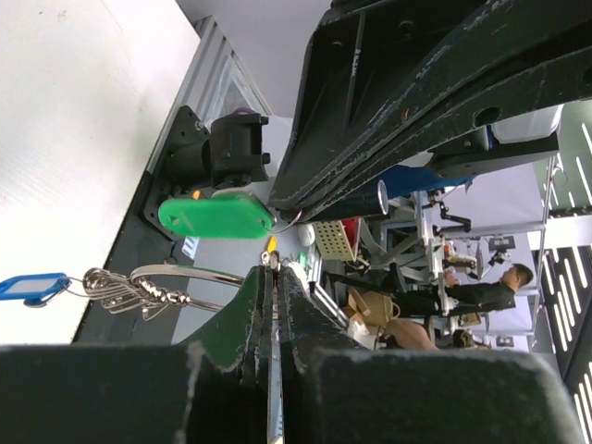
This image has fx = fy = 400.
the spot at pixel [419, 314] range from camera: 3.04 m
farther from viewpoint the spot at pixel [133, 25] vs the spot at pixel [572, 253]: the spot at pixel [572, 253]
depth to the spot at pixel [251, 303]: 0.10 m
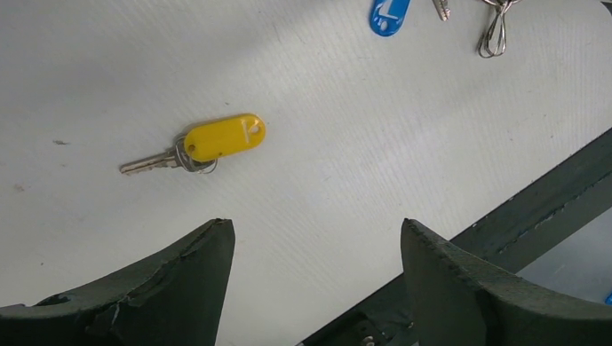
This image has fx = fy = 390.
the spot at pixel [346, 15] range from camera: 0.22 m
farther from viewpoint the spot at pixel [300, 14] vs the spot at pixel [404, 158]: the spot at pixel [404, 158]
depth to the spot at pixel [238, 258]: 0.29 m
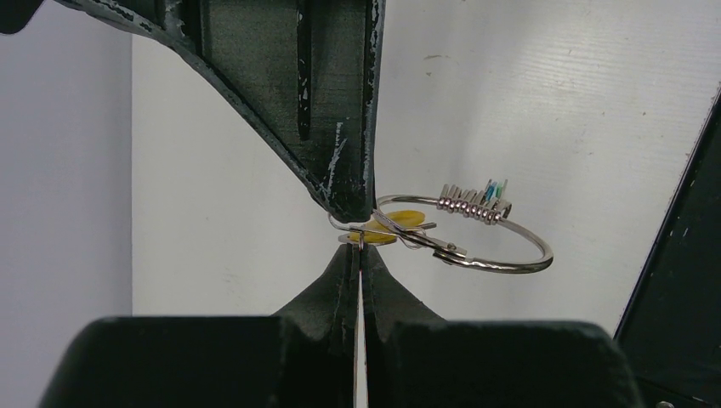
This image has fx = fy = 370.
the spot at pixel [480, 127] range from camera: 0.35 m
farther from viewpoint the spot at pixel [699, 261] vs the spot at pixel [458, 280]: the spot at pixel [458, 280]
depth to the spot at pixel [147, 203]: 0.61 m
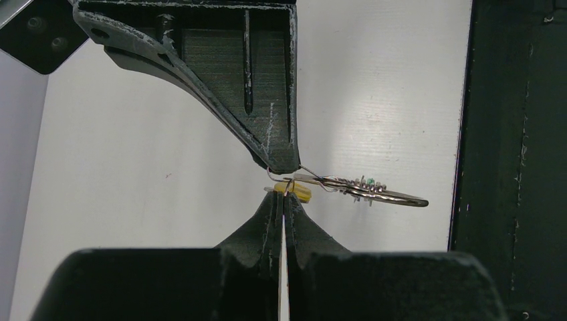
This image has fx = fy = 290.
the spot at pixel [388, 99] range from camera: 0.39 m
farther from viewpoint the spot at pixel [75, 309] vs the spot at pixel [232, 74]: the spot at pixel [232, 74]
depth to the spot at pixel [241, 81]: 0.15 m
